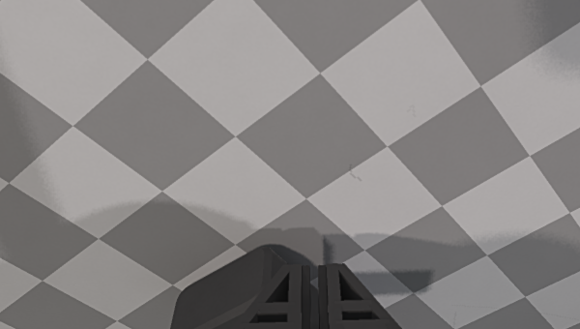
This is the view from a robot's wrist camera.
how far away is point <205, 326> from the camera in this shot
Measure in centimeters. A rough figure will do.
13 cm, roughly.
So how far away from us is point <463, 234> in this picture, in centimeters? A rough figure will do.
Its depth is about 14 cm.
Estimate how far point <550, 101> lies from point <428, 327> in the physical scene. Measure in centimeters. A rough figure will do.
About 8 cm.
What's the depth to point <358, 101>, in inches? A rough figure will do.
It's about 4 in away.
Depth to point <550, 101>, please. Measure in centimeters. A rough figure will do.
Roughly 11 cm from the viewpoint.
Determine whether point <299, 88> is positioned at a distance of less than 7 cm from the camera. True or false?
False.
